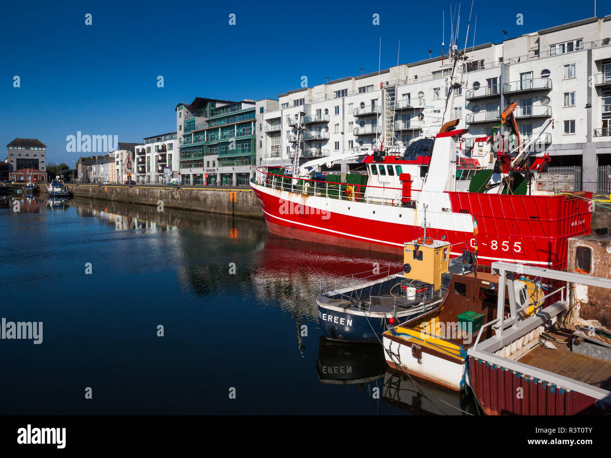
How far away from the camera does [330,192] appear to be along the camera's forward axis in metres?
32.7

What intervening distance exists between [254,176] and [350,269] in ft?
165

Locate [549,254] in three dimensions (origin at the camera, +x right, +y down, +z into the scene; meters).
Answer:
(13.10, 1.37, 21.48)

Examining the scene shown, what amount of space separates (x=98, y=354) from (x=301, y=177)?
23999 mm

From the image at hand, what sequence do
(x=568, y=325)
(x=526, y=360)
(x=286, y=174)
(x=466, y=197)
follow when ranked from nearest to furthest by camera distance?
(x=526, y=360) < (x=568, y=325) < (x=466, y=197) < (x=286, y=174)

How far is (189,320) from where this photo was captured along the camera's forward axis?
16851 mm

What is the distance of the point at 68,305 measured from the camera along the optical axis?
1879cm

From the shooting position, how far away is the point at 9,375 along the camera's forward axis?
12.2 meters

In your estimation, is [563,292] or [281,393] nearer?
[281,393]

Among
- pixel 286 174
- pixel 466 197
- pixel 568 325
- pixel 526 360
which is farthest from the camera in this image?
pixel 286 174

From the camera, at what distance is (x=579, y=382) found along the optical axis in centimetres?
822

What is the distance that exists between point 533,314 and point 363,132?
44.3 metres

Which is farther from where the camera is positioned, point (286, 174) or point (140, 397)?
point (286, 174)

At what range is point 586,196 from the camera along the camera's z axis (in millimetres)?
23843

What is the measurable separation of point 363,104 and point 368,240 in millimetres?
31126

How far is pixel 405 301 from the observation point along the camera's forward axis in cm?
1455

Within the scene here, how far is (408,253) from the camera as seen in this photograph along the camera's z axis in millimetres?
15046

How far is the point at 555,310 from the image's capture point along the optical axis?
12037 millimetres

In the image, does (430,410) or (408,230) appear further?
(408,230)

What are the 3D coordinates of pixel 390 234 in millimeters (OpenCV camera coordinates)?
(5915, 345, 27698)

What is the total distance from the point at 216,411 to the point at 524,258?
19134mm

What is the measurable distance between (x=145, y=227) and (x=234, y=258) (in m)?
23.4

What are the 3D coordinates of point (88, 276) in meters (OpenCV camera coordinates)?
(-13.08, 2.85, 24.09)
